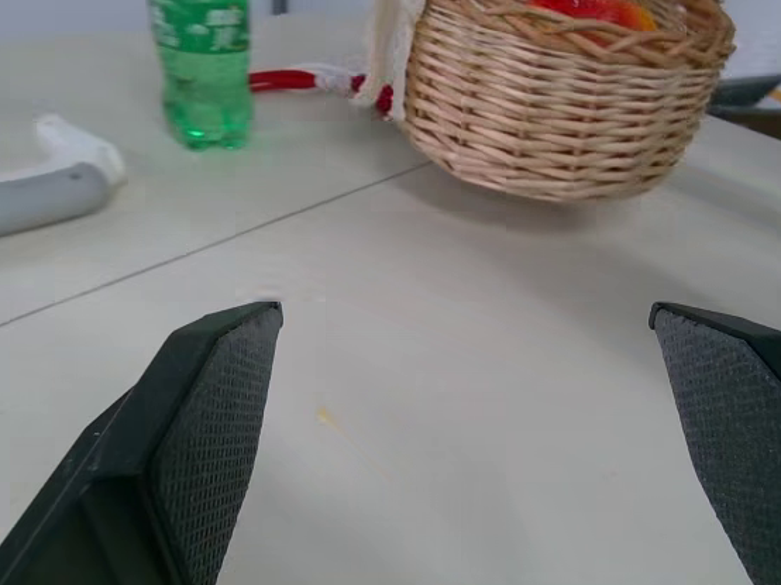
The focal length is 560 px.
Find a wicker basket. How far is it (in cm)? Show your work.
Position in the image: (533, 109)
Edges: (412, 53), (712, 90)
Apparent size = sqrt((712 - 412)^2 + (90 - 53)^2) = 302 px
Physical size ≈ 16.7 cm
Depth = focal length * physical size / apparent size = 560 * 16.7 / 302 = 31.0 cm
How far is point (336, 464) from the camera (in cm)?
19.7
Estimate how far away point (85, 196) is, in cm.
29.7
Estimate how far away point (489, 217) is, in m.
0.360
